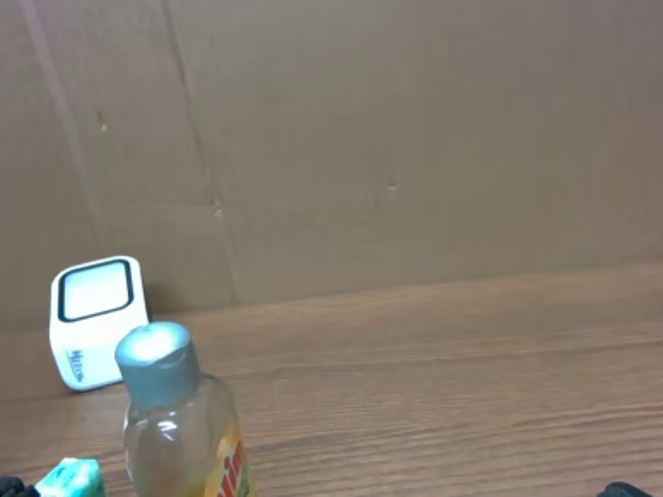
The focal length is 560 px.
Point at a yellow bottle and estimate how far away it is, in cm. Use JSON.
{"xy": [183, 434], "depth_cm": 22.8}
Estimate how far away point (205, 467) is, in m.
0.234
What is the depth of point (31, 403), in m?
0.521
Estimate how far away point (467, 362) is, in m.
0.471
